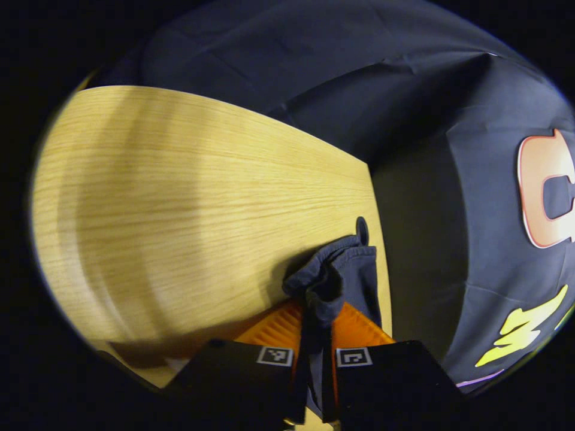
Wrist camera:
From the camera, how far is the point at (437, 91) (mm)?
220
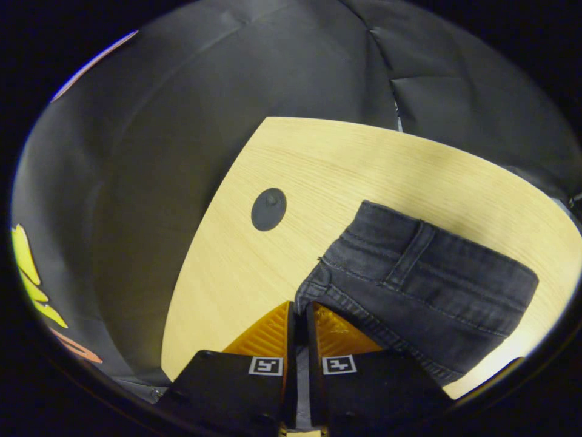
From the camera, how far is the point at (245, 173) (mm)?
288
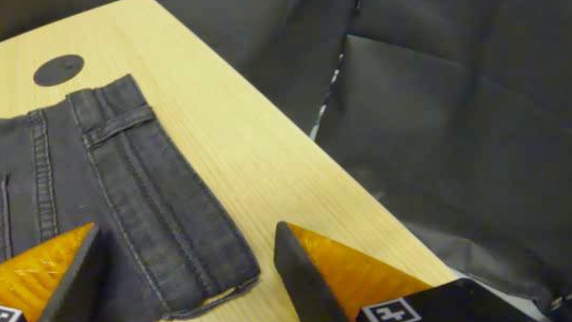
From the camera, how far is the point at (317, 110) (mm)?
790
